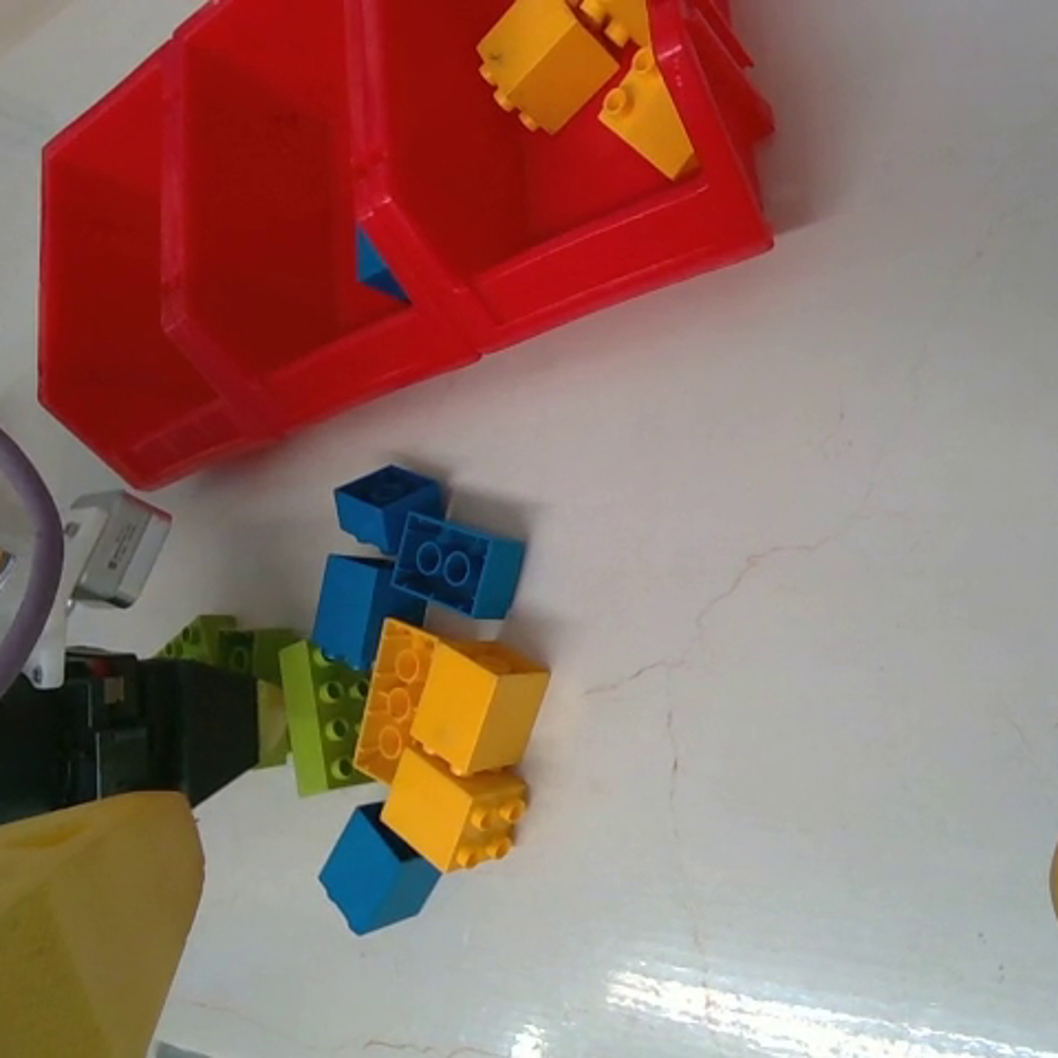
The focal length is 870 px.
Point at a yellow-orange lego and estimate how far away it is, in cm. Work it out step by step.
Location: (455, 816)
Edges: (391, 793), (513, 833)
Size in the image = sqrt((513 - 391)^2 + (833 - 793)^2) = 128 px
Physical size ≈ 4.8 cm
Distance = focal length * physical size / size in the image = 870 * 4.8 / 128 = 32.6 cm
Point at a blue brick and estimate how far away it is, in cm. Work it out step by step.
Location: (371, 505)
Edges: (349, 534), (422, 475)
Size in the image = sqrt((422 - 349)^2 + (534 - 475)^2) = 94 px
Physical size ≈ 3.9 cm
Distance = focal length * physical size / size in the image = 870 * 3.9 / 94 = 36.1 cm
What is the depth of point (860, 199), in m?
0.284
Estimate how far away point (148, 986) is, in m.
0.086
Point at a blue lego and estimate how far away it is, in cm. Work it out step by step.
Location: (378, 880)
Edges: (340, 837), (408, 918)
Size in the image = sqrt((408 - 340)^2 + (918 - 837)^2) = 106 px
Physical size ≈ 4.3 cm
Distance = focal length * physical size / size in the image = 870 * 4.3 / 106 = 35.3 cm
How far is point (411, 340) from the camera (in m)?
0.335
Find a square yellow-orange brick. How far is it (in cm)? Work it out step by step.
Location: (483, 693)
Edges: (456, 773), (499, 645)
Size in the image = sqrt((499 - 456)^2 + (773 - 645)^2) = 135 px
Physical size ≈ 4.9 cm
Distance = focal length * physical size / size in the image = 870 * 4.9 / 135 = 31.6 cm
